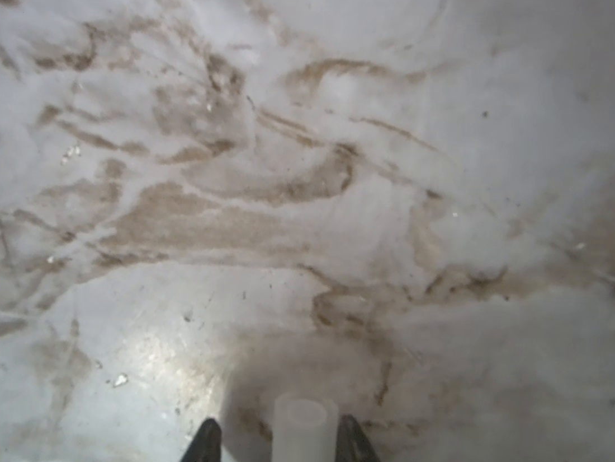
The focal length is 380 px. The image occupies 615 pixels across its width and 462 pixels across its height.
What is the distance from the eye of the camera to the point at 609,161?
9.1 centimetres

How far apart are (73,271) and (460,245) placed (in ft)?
0.33

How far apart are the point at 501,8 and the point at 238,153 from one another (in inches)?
2.69

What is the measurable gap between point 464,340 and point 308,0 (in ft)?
0.28

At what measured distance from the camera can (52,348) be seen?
3.95 inches

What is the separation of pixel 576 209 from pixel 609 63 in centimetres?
3.1

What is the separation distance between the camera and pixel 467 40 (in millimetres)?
90

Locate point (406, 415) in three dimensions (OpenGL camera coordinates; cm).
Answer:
(2.4, -4.3, -9.7)

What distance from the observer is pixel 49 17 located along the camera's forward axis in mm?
93

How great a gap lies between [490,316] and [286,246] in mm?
52

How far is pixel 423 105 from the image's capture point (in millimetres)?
91

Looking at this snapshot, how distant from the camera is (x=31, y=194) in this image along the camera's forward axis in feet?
0.32

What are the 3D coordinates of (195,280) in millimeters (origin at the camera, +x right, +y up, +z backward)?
(-30, -12, -97)

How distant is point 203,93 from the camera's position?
0.305 ft

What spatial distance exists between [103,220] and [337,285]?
0.210 feet

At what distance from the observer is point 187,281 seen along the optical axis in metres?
0.10

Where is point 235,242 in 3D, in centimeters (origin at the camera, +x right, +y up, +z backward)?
(-1.9, -0.3, -9.6)

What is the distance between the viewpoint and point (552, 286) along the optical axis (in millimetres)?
94
